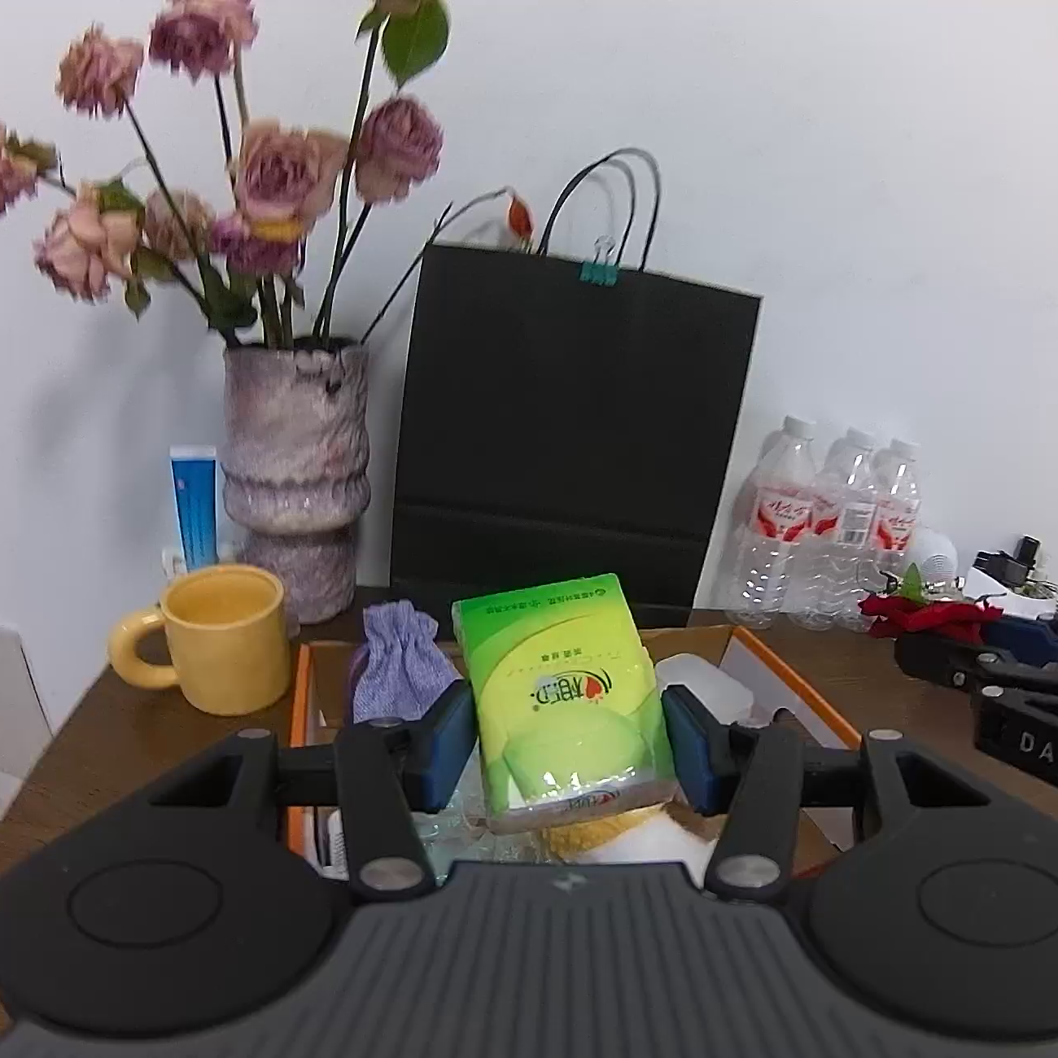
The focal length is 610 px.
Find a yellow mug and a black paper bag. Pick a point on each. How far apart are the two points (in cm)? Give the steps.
Yellow mug: at (218, 640), depth ≈ 35.2 cm
Black paper bag: at (578, 439), depth ≈ 44.9 cm
Gap in the image plane ≈ 27.8 cm
Depth gap = 44.9 - 35.2 = 9.7 cm
Total distance = √(gap in the image plane² + depth gap²) = √(27.8² + 9.7²) = 29.4 cm
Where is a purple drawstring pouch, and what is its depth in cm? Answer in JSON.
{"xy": [399, 675], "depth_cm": 34.8}
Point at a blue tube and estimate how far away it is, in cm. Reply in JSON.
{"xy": [194, 509], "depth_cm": 46.2}
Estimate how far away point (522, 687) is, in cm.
14.7
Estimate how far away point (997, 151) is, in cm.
48.3
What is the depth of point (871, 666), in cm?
58.7
